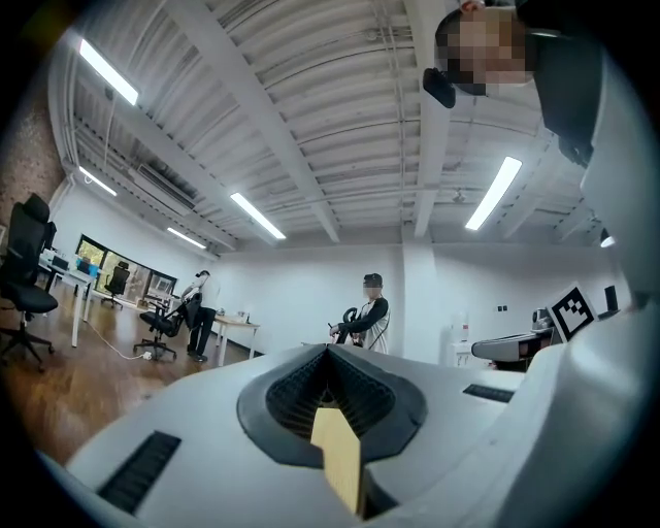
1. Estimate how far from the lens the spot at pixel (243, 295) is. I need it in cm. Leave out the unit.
353.4
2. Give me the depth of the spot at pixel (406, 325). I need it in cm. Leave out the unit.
208.3
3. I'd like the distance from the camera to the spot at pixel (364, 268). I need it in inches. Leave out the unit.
108.3
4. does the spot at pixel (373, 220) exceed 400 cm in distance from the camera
no
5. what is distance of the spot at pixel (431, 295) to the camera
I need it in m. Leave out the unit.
2.101
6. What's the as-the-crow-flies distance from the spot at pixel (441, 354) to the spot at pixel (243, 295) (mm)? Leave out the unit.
4203
